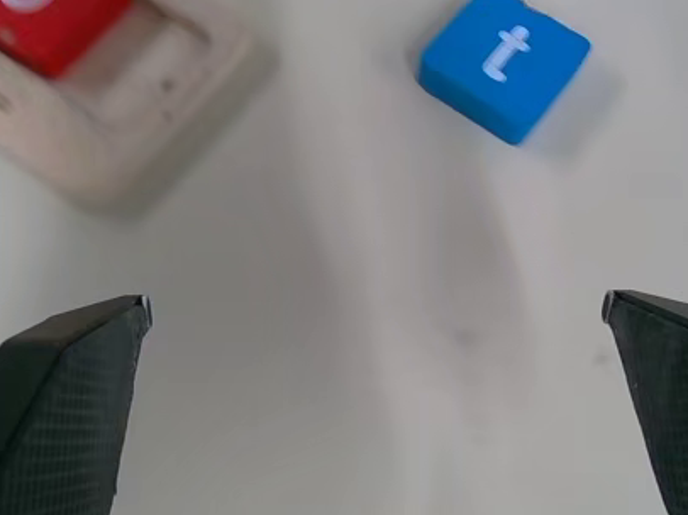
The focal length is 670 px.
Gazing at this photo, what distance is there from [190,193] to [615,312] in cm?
10.1

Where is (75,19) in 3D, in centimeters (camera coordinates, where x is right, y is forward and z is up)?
(-7.0, 17.3, 6.2)

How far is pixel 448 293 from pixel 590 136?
0.054 metres

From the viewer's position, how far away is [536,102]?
0.161 meters

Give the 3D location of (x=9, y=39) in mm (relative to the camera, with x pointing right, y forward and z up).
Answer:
(-86, 171, 56)

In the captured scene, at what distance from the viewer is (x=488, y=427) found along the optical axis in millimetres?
140

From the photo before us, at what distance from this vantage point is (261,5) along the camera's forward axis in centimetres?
18.1

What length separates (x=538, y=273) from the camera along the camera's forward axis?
15.2 centimetres

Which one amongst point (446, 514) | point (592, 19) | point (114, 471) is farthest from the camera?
point (592, 19)

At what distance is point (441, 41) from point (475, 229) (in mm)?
49

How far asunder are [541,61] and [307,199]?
0.219 ft

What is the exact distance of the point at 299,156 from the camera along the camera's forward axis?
165 millimetres

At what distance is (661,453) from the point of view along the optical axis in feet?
0.288

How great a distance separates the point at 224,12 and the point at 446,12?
2.35 inches

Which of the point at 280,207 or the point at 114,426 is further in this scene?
the point at 280,207

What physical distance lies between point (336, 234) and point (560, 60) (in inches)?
2.77

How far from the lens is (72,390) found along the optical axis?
2.94 inches

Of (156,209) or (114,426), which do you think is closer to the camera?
(114,426)

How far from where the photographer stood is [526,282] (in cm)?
15.1

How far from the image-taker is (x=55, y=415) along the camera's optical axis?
0.070 meters

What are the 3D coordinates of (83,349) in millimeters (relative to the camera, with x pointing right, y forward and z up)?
(-31, 79, -11)

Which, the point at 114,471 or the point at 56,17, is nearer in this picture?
the point at 114,471

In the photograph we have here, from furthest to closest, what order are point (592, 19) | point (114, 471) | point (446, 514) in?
point (592, 19) > point (446, 514) > point (114, 471)
